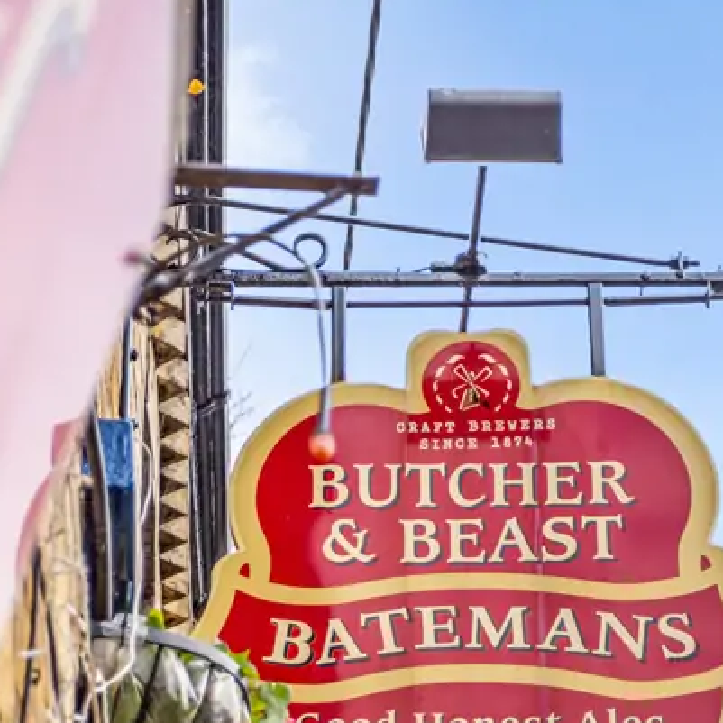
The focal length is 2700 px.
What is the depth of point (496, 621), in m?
4.78
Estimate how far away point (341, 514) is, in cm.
486.2
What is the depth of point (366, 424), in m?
4.95
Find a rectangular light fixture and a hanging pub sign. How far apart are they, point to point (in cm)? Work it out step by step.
Rectangular light fixture: pixel (493, 127), depth ~ 492.3 cm
Hanging pub sign: pixel (489, 597), depth ~ 480.4 cm
Gap in the image plane ~ 86.0 cm
Depth gap = 492.3 - 480.4 = 11.9 cm
Total distance = sqrt(gap in the image plane**2 + depth gap**2) = sqrt(86.0**2 + 11.9**2) = 86.8 cm
